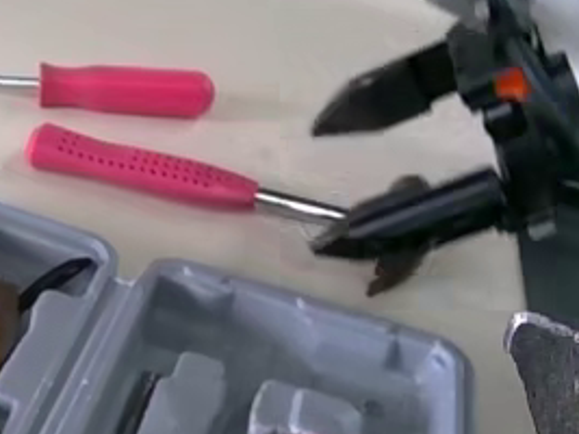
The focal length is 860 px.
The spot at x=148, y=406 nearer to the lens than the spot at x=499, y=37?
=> yes
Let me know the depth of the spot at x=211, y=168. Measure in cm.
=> It's about 37.1 cm away.
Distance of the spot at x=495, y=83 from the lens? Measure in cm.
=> The spot at x=495, y=83 sits about 28.7 cm away.
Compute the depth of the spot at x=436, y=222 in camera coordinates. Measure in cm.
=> Depth: 31.7 cm.
